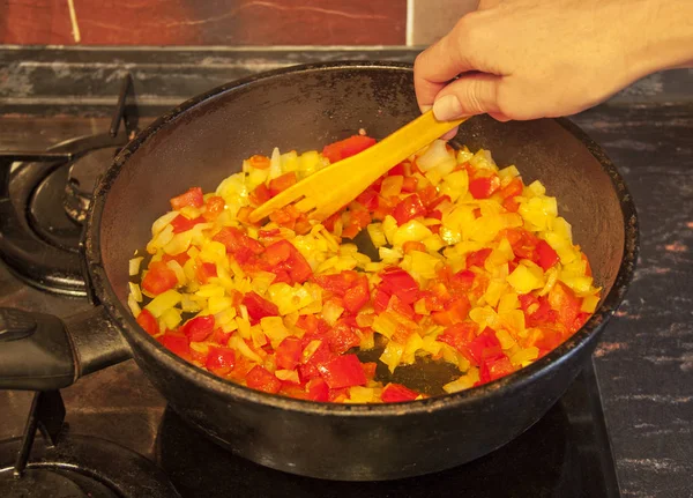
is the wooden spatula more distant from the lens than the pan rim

Yes.

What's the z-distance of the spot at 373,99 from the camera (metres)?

0.759 meters.

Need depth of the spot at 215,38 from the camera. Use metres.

0.865 meters.

